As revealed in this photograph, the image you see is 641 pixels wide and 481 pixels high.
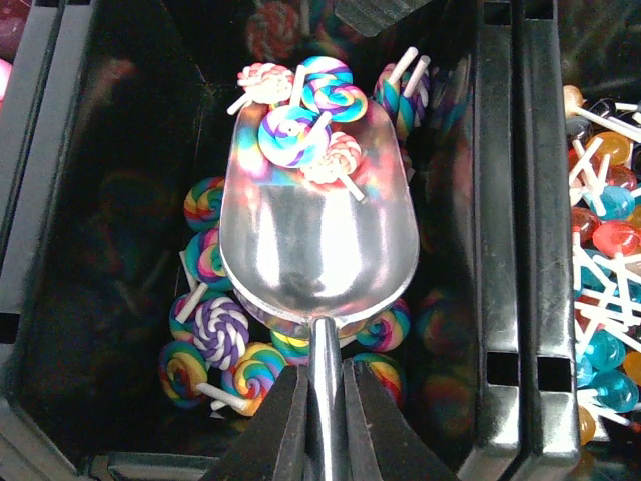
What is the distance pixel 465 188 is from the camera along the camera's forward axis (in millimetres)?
100

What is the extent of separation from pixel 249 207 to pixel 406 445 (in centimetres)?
8.1

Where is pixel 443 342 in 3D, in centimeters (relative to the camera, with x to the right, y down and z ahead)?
(3.3, 2.8, 11.0)

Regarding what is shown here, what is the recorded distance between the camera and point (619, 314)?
141mm

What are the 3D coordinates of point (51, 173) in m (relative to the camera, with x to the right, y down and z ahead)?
(-0.068, -0.018, 0.097)

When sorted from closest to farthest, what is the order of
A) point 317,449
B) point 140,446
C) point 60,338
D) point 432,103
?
point 317,449 < point 60,338 < point 140,446 < point 432,103

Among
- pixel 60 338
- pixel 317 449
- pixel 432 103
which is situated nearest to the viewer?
pixel 317 449

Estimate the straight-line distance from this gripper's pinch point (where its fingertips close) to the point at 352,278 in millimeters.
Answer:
30

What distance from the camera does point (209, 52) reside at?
0.156 metres

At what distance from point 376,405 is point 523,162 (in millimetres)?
65

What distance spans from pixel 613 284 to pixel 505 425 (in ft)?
0.306

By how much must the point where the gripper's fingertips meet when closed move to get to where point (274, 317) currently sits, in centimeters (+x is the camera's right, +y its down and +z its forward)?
(-1.3, -1.6, 0.6)

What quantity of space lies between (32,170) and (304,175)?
72 mm

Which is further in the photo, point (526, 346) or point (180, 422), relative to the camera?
point (180, 422)

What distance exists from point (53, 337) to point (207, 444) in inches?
2.24

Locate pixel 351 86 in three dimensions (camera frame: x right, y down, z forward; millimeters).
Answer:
(9, -55, 137)

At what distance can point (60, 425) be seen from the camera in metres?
0.100

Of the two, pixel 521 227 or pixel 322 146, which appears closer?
pixel 521 227

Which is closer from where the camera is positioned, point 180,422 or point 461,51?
point 461,51

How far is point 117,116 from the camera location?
11.7 centimetres

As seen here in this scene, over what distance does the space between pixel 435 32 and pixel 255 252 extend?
3.97 inches

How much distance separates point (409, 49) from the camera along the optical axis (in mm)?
143

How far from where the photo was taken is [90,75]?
4.12 inches

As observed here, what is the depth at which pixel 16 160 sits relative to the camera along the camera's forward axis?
0.320 feet

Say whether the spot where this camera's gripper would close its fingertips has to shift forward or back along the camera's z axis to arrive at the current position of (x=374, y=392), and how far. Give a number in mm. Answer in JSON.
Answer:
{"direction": "back", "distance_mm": 20}

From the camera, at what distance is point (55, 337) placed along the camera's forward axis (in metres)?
0.097

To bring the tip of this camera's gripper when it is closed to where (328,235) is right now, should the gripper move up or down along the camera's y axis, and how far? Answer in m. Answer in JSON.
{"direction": "up", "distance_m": 0.037}
